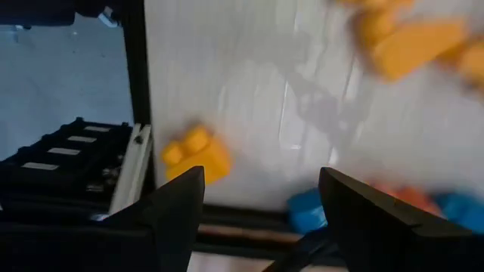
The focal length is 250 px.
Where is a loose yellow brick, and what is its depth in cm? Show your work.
Location: (195, 154)
Edge pixels: (167, 180), (222, 141)
Size in the image = sqrt((222 - 167)**2 + (180 - 141)**2) = 67 px
Physical size ~ 7.5 cm
Distance from the camera = focal length * physical size / size in the image = 250 * 7.5 / 67 = 28.0 cm
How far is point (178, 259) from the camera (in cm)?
7.3
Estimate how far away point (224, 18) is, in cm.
22.5
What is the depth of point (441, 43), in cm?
19.7
